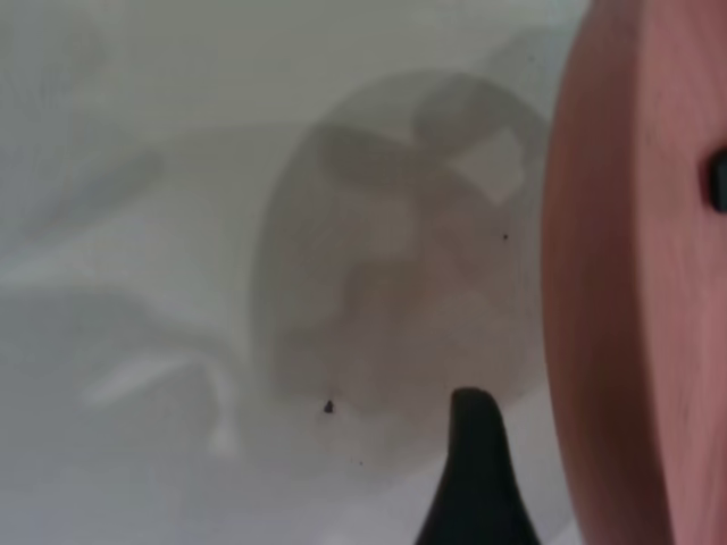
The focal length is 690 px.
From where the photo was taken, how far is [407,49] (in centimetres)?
28.1

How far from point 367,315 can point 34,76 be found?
0.134 meters

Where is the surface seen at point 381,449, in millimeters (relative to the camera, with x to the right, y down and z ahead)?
(4, 62, 257)

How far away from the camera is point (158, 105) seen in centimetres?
23.2

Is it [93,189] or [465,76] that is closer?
[93,189]

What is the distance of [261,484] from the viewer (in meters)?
0.234

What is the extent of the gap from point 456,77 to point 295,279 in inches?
4.47

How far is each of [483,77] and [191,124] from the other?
12.9cm

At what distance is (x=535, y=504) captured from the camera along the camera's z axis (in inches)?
11.38

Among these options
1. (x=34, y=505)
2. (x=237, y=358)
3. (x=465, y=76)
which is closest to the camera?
(x=34, y=505)

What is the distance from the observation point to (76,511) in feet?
0.677

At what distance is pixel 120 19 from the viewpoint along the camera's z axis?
0.229 meters

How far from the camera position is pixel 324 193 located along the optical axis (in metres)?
0.258

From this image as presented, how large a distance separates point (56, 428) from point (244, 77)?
13.2 centimetres

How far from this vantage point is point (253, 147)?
0.247 m

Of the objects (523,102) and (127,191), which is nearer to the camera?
(127,191)

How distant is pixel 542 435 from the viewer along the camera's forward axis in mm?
296

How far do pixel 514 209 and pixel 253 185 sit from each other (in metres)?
0.116

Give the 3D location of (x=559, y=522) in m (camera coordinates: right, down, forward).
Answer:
(0.079, 0.102, 0.295)

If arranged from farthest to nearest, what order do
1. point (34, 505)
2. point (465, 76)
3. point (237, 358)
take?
point (465, 76)
point (237, 358)
point (34, 505)

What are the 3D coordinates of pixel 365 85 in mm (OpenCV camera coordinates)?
(-2, -76, 271)

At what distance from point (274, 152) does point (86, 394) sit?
10.3 centimetres

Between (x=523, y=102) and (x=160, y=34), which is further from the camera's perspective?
(x=523, y=102)
